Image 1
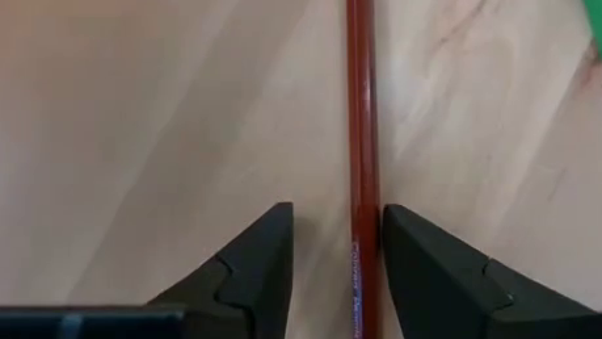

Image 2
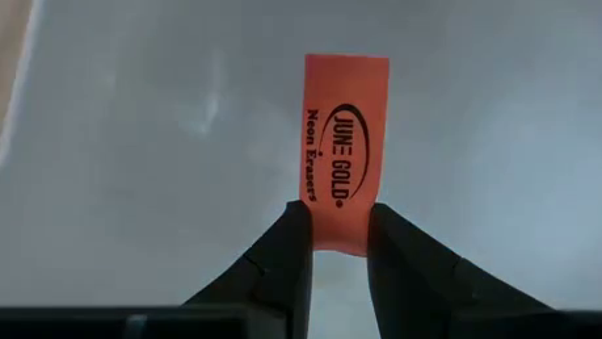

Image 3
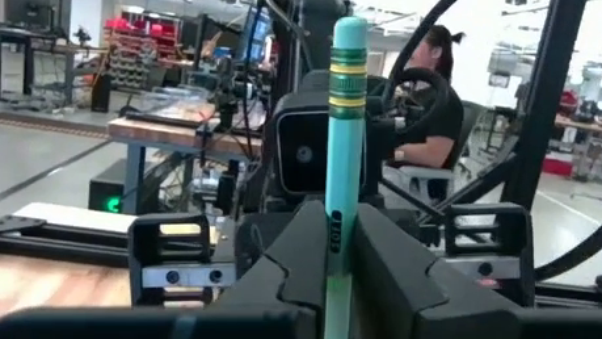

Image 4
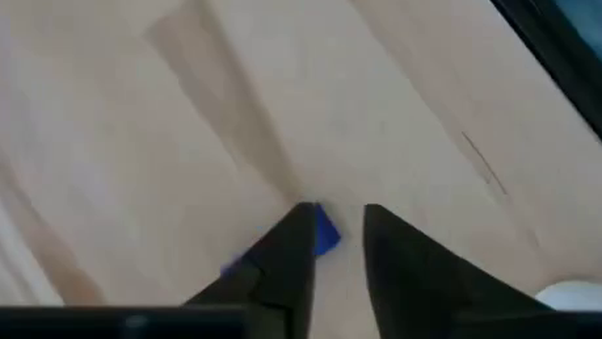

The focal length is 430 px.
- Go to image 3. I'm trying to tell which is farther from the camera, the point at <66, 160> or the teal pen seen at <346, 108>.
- the point at <66, 160>
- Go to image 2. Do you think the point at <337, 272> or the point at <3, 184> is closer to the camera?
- the point at <3, 184>
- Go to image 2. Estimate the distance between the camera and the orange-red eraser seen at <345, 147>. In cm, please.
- 9.8 centimeters
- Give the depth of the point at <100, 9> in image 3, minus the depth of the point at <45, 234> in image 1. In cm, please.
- 452.0 centimeters
